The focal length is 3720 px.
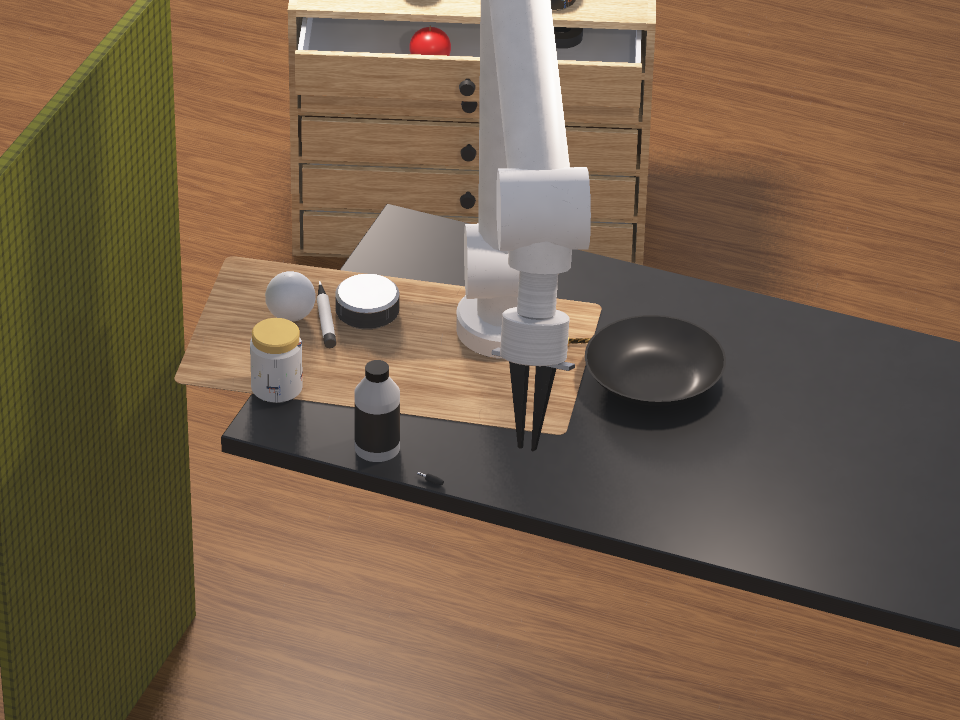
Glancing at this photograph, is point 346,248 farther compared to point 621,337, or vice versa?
point 346,248

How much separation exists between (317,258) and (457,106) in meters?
0.42

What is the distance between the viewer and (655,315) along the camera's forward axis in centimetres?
490.3

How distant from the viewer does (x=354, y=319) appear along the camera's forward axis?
491.6 cm

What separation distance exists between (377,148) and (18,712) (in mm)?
1536

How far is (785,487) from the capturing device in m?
4.68

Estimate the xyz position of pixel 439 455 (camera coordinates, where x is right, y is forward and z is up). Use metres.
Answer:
(-0.051, 4.725, -0.121)

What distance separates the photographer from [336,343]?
4.90m

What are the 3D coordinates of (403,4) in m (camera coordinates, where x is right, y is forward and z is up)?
(-0.129, 6.255, 0.598)

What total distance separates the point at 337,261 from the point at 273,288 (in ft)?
5.38

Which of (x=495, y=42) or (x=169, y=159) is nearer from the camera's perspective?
(x=495, y=42)

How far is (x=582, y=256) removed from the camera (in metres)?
5.07

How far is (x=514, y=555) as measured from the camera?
5926 millimetres

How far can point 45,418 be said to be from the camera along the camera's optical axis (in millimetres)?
5043

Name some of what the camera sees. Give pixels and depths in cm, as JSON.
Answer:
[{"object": "jar", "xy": [276, 360], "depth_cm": 475.2}, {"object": "can", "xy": [367, 301], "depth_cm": 491.8}]

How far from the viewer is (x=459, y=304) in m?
4.92

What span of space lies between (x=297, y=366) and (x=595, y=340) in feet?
1.30
